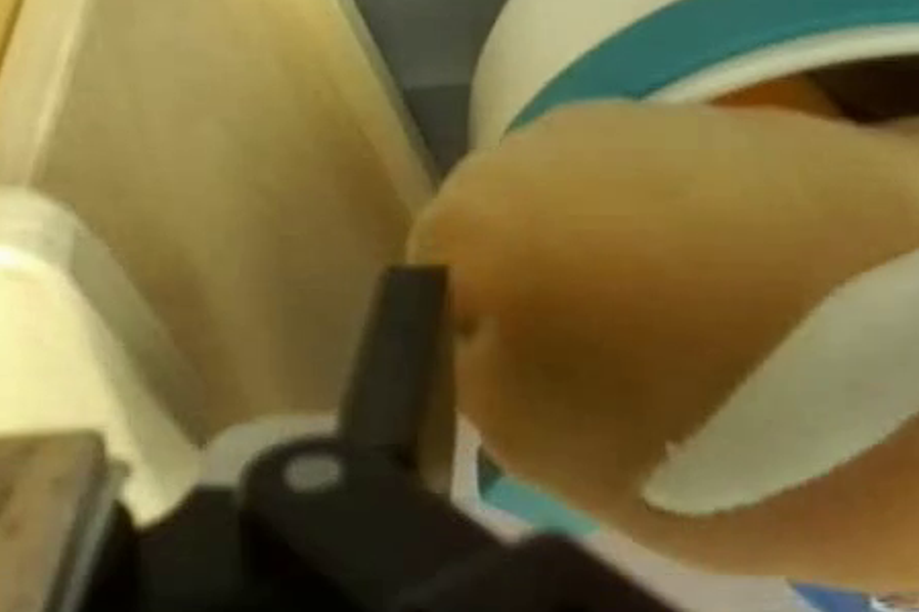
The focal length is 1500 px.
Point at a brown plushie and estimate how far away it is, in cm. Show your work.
Pixel: (858, 353)
Opposite edges: (840, 585), (848, 123)
Apparent size = sqrt((848 - 840)^2 + (585 - 123)^2) = 462 px
True size ≈ 5.5 cm
Depth = focal length * true size / apparent size = 1500 * 5.5 / 462 = 17.9 cm
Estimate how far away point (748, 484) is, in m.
0.17
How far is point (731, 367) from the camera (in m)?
0.17
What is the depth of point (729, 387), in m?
0.17
